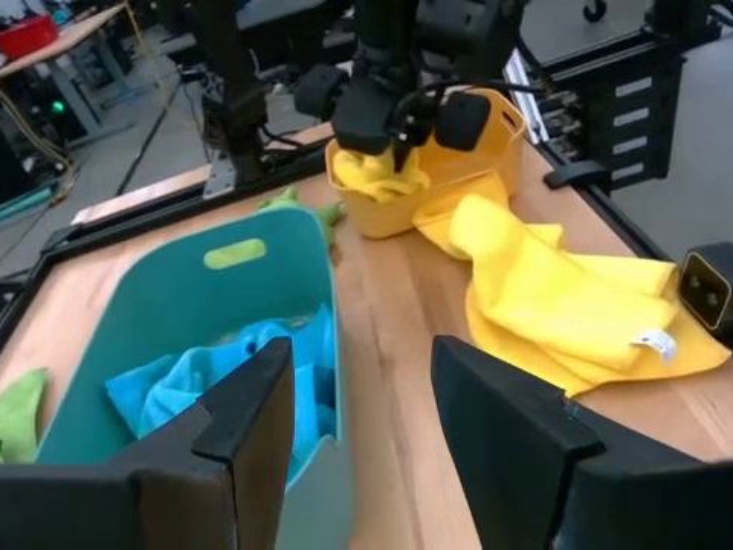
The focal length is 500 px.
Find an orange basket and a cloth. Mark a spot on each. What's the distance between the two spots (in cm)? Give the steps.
Orange basket: pixel (382, 220), depth ≈ 53.4 cm
Cloth: pixel (579, 315), depth ≈ 35.6 cm
Difference across the image ≈ 14.9 cm
Depth difference = 53.4 - 35.6 = 17.8 cm
Total distance = sqrt(difference across the image^2 + depth difference^2) = sqrt(14.9^2 + 17.8^2) = 23.2 cm
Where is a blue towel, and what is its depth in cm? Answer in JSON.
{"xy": [154, 390], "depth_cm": 35.3}
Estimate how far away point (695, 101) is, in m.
2.117
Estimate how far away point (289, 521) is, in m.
0.249
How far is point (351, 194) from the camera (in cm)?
52.0
